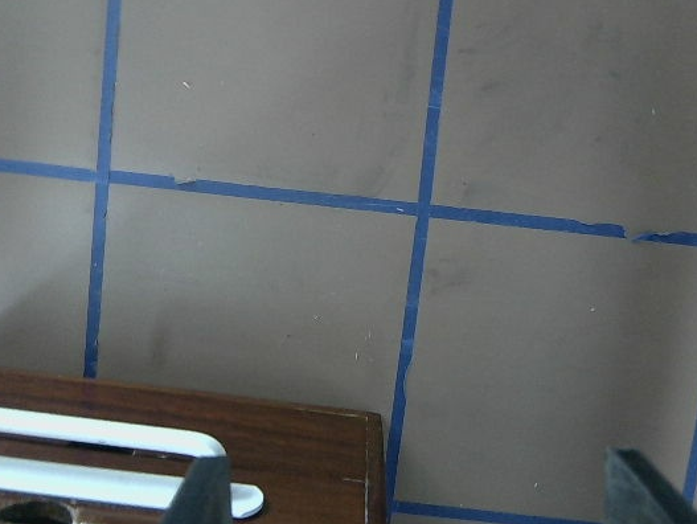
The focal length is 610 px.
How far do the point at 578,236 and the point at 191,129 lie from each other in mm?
299

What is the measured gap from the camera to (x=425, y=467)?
487mm

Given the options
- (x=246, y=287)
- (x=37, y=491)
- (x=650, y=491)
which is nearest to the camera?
(x=650, y=491)

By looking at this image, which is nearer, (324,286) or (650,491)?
(650,491)

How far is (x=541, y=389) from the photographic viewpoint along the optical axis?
47.4 centimetres

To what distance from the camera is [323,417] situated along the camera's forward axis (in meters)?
0.458

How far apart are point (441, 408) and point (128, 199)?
28.6 centimetres

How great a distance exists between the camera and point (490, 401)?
0.477 m

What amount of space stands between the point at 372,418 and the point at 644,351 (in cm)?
21.5

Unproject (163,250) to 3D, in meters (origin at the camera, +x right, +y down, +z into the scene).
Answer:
(-0.140, -0.009, 0.470)

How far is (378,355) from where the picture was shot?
0.475 metres

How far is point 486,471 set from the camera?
485 mm

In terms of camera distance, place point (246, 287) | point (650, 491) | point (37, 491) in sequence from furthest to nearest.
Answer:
point (246, 287)
point (37, 491)
point (650, 491)

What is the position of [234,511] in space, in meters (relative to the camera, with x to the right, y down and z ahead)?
(-0.061, 0.134, 0.336)

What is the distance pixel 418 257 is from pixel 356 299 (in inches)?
2.25

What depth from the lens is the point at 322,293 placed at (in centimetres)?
46.9

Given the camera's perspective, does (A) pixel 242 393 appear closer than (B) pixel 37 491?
No

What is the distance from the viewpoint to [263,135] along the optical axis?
0.454 meters

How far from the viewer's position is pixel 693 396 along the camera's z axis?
0.470 meters

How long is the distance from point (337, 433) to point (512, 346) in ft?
0.485

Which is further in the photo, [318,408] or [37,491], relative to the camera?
[318,408]

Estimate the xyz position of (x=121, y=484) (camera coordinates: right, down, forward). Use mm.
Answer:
(-124, 121, 342)

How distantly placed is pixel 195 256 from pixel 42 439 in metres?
0.162
